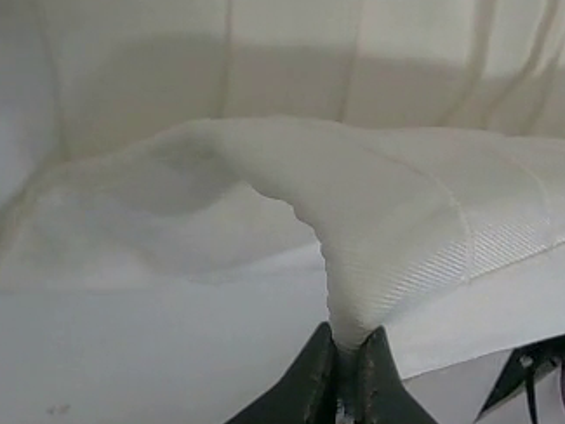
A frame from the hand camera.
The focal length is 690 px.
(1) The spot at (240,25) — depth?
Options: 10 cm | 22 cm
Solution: 22 cm
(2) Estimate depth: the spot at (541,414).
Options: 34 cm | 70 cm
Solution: 70 cm
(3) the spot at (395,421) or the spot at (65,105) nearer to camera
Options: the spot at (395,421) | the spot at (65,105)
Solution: the spot at (395,421)
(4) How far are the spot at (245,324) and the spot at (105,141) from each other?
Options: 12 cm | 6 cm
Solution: 12 cm
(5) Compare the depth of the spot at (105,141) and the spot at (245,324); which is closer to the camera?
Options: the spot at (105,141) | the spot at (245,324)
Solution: the spot at (105,141)
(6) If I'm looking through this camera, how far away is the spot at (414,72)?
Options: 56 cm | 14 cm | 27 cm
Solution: 27 cm
